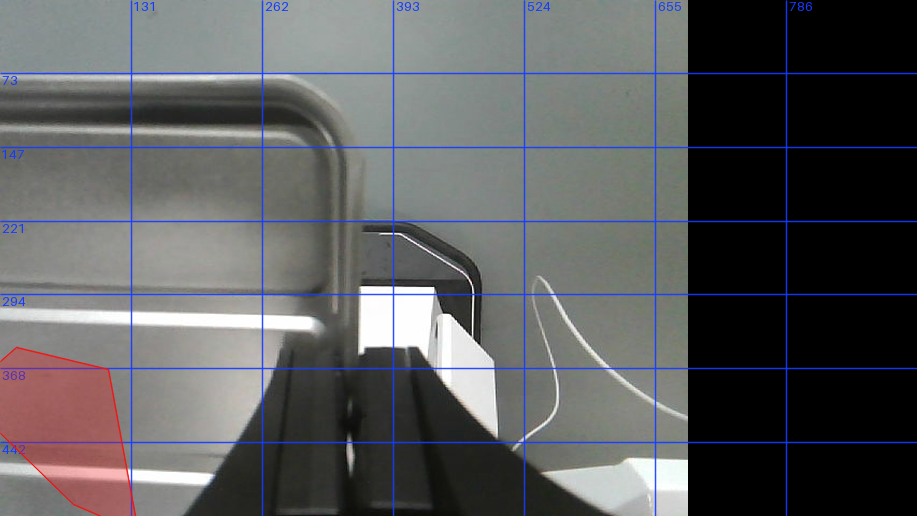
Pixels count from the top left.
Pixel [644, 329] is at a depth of 1.074 m.
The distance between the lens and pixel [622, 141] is 0.904 m.
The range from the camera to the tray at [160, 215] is 0.135 m.
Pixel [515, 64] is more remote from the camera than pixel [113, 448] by 0.746 m.
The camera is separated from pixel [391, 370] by 0.111 m.
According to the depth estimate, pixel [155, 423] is 0.152 m from the camera.
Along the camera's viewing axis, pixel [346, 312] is 0.133 m out.
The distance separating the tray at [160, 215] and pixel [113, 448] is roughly 0.075 m.
